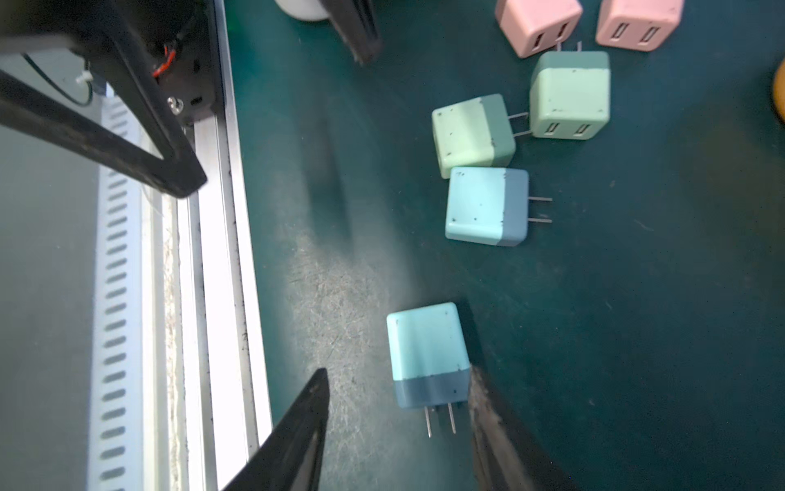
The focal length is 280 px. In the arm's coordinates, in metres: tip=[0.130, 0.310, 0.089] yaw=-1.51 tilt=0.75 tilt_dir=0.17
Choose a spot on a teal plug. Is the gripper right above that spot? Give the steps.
Teal plug: at (426, 355)
Where the gripper would land: (412, 366)
Offset right in the image ≈ 0.007 m
Offset up in the image ≈ 0.006 m
Image right, in the arm's axes = (cos(yaw), sin(yaw)) = (cos(-1.51), sin(-1.51)) = (0.061, -0.998)
Image up, in the arm's axes = (-sin(yaw), cos(yaw)) = (0.998, 0.061)
Move = offset right * image right + offset up * image up = 0.007 * (0.061, -0.998) + 0.006 * (0.998, 0.061) = (0.006, -0.007) m
Target = tip + move = (0.130, 0.310) + (0.006, -0.007) = (0.136, 0.303) m
Distance to move = sqrt(0.006^2 + (-0.007)^2) = 0.009 m
Lined up (within 0.02 m)? 0.009 < 0.02, so yes
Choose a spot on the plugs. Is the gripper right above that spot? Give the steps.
Plugs: at (485, 206)
Where the gripper would land: (412, 366)
Offset right in the image ≈ 0.044 m
Offset up in the image ≈ 0.082 m
Image right, in the arm's axes = (cos(yaw), sin(yaw)) = (cos(-1.51), sin(-1.51)) = (0.061, -0.998)
Image up, in the arm's axes = (-sin(yaw), cos(yaw)) = (0.998, 0.061)
Move = offset right * image right + offset up * image up = 0.044 * (0.061, -0.998) + 0.082 * (0.998, 0.061) = (0.085, -0.039) m
Target = tip + move = (0.130, 0.310) + (0.085, -0.039) = (0.215, 0.271) m
Distance to move = sqrt(0.085^2 + (-0.039)^2) = 0.094 m
Lined up (within 0.02 m)? 0.094 >= 0.02, so no
